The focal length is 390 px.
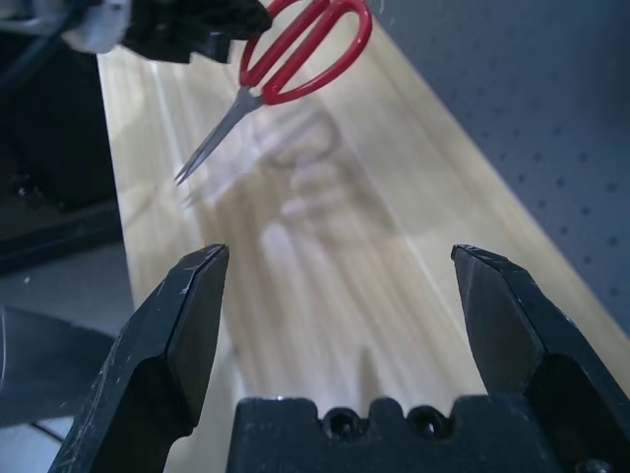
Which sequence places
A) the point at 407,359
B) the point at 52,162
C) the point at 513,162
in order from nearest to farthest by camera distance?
the point at 407,359, the point at 513,162, the point at 52,162

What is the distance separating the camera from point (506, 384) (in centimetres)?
8.9

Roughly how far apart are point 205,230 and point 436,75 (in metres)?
0.25

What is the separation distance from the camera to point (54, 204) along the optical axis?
0.97m

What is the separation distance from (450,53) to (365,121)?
8.8cm

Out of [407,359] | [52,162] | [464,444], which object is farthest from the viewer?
[52,162]

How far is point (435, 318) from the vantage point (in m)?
0.25

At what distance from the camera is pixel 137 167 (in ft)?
1.01

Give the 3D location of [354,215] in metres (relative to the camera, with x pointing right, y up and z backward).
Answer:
(0.033, 0.014, -0.292)

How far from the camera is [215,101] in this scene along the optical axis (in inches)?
13.91

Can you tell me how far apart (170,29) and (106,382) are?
8.11 inches

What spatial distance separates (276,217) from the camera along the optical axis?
0.29 meters

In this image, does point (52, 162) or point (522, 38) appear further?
point (52, 162)

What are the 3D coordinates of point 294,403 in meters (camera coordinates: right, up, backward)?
(-0.002, -0.027, -0.061)

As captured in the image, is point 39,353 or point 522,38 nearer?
point 522,38

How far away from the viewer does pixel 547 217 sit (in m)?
0.28

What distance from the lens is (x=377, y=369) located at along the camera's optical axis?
23.1 cm

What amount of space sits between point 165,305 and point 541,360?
0.266 ft

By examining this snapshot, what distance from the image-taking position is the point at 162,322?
0.09m

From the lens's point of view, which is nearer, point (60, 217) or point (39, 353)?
point (39, 353)

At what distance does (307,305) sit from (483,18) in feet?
0.79

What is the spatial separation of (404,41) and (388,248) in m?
0.23

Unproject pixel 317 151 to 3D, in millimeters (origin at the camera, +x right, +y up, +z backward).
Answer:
(6, 69, -326)
